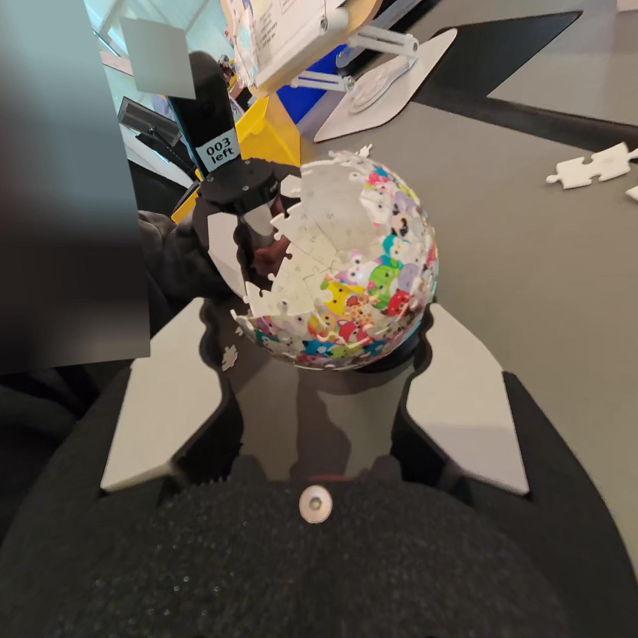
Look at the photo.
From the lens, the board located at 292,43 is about 344 millimeters away.
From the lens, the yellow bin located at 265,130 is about 444 millimeters away.
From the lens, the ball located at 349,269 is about 115 millimeters away.
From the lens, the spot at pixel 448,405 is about 72 millimeters away.
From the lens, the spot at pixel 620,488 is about 105 millimeters away.
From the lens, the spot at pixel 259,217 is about 262 millimeters away.
